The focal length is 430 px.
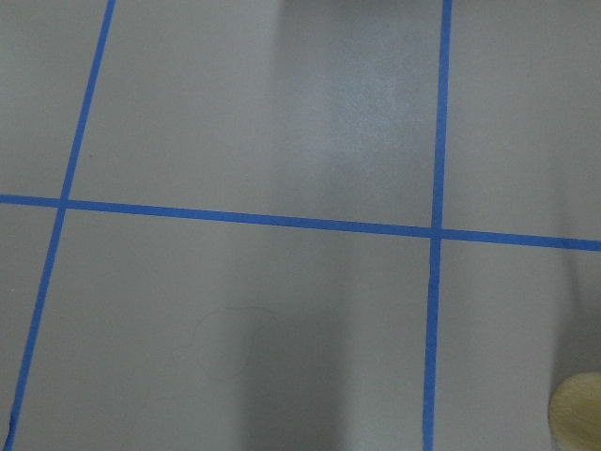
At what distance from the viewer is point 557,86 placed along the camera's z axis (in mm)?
444

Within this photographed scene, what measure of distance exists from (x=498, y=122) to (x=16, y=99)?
55.0cm

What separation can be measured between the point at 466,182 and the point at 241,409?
1.019ft

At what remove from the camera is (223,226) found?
17.83 inches

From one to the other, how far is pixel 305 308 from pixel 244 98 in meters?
0.240

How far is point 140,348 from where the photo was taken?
435 mm

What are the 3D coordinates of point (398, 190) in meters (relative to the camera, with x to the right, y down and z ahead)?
(0.098, -0.034, 0.440)

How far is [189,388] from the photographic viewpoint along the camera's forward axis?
1.382ft

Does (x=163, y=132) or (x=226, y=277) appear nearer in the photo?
(x=226, y=277)

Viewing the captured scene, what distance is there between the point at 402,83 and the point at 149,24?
1.007 ft

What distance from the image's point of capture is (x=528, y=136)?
43.7cm

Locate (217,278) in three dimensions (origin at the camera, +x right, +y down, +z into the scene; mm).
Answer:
(-86, 55, 442)

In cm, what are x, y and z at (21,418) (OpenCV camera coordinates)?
(-28.2, 19.5, 43.3)

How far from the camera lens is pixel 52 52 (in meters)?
0.527

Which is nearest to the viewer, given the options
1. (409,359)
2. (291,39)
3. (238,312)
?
(409,359)

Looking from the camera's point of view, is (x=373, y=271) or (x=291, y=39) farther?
(x=291, y=39)

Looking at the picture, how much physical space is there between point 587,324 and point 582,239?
79 mm

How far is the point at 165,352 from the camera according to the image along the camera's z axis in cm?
43.1

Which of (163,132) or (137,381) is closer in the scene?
(137,381)

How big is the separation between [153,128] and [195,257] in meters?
0.158

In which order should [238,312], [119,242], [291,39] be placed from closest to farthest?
1. [238,312]
2. [119,242]
3. [291,39]

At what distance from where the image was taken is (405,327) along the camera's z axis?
1.348 feet

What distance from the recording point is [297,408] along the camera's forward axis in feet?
1.333
